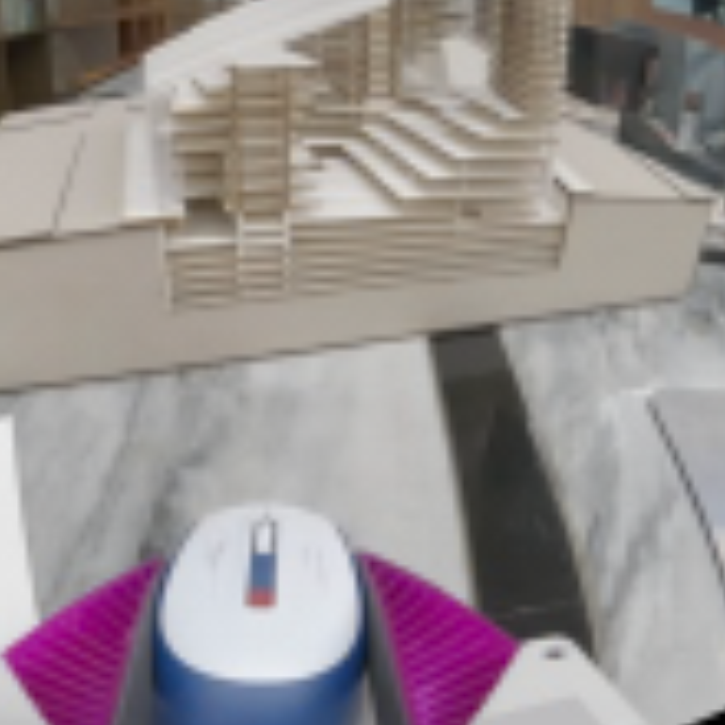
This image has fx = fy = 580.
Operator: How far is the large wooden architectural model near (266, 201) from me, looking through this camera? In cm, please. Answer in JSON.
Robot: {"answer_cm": 25.9}
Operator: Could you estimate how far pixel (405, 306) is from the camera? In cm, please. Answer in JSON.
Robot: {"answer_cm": 32.4}
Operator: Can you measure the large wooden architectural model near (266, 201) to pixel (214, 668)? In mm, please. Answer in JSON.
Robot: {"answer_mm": 208}
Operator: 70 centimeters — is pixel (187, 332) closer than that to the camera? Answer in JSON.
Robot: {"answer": true}
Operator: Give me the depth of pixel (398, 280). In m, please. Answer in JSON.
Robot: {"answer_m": 0.312}
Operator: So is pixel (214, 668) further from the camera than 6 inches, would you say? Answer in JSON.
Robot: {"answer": false}
